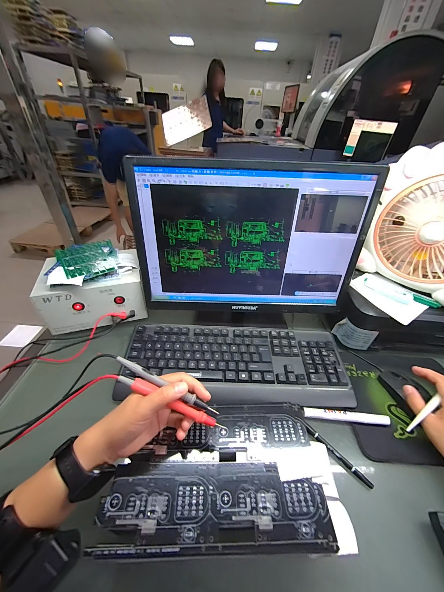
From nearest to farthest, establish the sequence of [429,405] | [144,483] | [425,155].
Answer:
[144,483]
[429,405]
[425,155]

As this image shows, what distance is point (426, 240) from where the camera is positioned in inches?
16.69

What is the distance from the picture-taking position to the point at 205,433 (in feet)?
1.02

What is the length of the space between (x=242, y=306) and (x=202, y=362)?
0.15 meters

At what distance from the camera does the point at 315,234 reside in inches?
17.39

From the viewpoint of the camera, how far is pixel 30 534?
8.78 inches

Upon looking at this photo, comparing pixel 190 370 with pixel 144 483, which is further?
pixel 190 370

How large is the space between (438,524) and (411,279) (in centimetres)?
40.1

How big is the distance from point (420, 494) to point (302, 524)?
0.22 metres

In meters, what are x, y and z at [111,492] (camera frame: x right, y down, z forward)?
(-0.125, 0.222, 0.256)

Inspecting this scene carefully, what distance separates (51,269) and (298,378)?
1.774 feet

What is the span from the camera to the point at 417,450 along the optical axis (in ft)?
1.20

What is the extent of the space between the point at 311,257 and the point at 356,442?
1.099ft

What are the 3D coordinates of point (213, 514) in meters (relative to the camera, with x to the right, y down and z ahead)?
(-0.009, 0.239, 0.247)

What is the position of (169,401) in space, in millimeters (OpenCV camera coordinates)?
(-60, 122, 262)

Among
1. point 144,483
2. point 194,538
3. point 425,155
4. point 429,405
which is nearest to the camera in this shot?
point 194,538

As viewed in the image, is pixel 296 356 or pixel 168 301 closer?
pixel 296 356

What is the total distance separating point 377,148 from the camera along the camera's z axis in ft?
6.67

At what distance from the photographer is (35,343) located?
507 millimetres

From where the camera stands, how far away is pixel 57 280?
45.0cm

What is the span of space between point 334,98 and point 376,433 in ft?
9.07

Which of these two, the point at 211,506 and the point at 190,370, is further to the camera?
the point at 190,370

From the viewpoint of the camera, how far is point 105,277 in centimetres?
48.8
